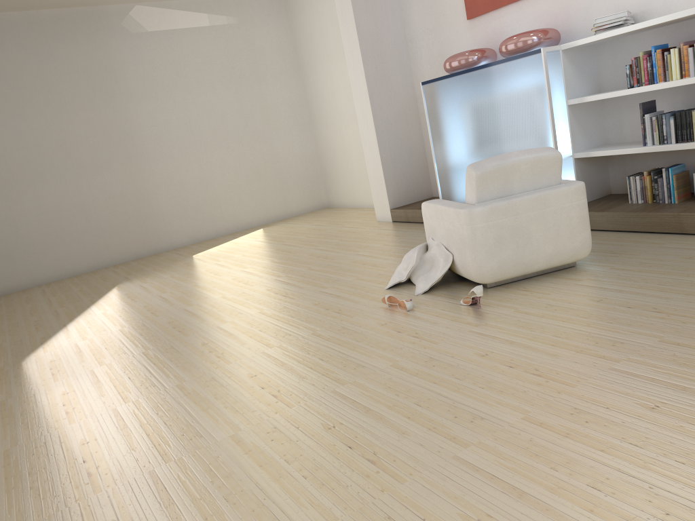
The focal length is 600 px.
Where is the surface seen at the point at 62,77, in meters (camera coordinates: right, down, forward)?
(-3.91, -2.51, 8.27)

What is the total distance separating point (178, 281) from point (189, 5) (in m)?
4.79

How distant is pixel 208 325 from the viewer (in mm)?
4565

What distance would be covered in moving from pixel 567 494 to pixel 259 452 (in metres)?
1.23

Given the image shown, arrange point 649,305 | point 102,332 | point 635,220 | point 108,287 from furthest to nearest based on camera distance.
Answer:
point 108,287 > point 102,332 > point 635,220 > point 649,305

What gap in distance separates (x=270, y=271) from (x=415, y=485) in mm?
4241

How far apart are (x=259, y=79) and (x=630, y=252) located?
7.05 m

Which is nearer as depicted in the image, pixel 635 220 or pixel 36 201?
pixel 635 220

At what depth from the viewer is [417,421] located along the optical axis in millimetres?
2490

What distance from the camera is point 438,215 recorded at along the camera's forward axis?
14.2 feet

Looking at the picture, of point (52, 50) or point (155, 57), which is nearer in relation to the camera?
point (52, 50)

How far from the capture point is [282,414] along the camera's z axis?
2807 mm

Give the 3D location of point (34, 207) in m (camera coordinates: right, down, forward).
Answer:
(-4.28, -0.72, 8.23)

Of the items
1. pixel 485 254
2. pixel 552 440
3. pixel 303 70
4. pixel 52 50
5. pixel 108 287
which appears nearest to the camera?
pixel 552 440

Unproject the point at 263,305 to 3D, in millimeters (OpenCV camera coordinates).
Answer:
(-673, 362, 4831)

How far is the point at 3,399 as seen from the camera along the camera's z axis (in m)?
3.83

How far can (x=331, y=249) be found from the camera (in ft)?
21.6

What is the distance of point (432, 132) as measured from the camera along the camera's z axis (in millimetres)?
6506

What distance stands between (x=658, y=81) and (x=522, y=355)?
288 centimetres

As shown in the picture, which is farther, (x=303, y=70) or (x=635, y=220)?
(x=303, y=70)

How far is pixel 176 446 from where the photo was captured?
2712 millimetres

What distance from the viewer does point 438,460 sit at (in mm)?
2179

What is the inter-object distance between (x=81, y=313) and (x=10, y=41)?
4.32 m
